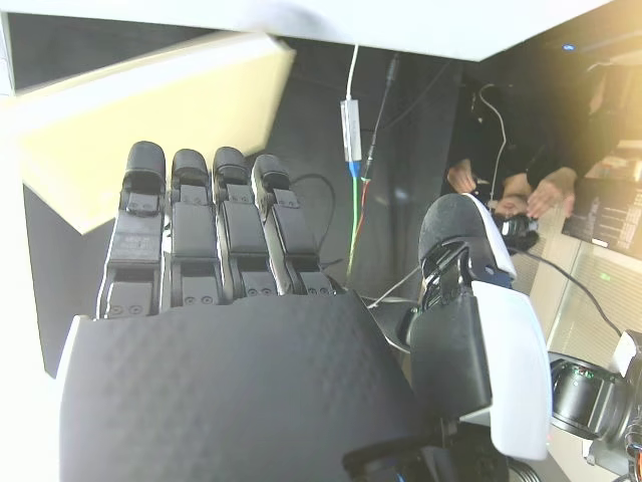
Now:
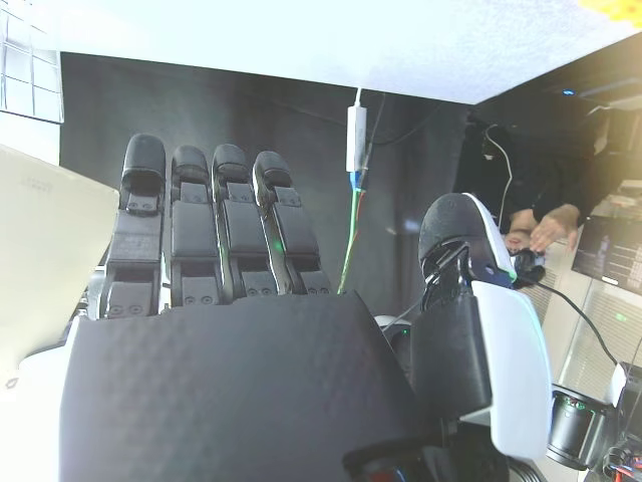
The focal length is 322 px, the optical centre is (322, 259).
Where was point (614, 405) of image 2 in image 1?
[622, 374]
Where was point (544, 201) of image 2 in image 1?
[538, 164]
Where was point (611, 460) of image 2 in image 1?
[633, 439]
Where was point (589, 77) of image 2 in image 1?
[592, 31]
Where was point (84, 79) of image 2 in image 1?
[39, 45]
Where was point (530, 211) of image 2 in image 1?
[523, 175]
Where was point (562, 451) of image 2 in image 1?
[570, 420]
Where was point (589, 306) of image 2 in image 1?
[578, 269]
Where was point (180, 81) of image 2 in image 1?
[149, 44]
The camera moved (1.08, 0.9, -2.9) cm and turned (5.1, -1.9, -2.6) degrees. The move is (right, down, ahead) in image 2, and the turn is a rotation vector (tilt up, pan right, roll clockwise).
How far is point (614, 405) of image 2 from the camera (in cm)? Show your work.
In image 1: (622, 374)
Lens distortion: too large to triangulate
Depth by eye ≈ 35.6 cm
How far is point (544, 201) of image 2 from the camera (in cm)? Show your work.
In image 1: (538, 164)
Lens distortion: too large to triangulate
Depth by eye ≈ 108.1 cm
